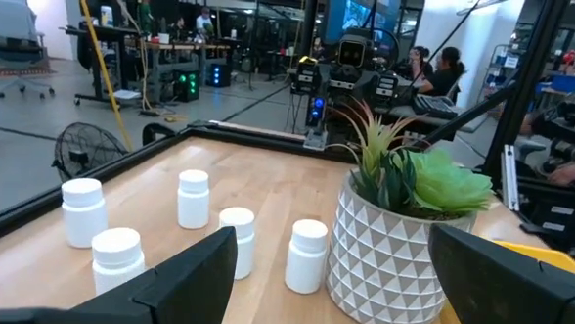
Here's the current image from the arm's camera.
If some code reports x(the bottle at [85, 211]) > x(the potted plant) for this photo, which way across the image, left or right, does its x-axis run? Left.
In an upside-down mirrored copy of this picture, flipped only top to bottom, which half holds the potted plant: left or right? Right.
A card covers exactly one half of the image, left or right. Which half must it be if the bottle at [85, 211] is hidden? Left.
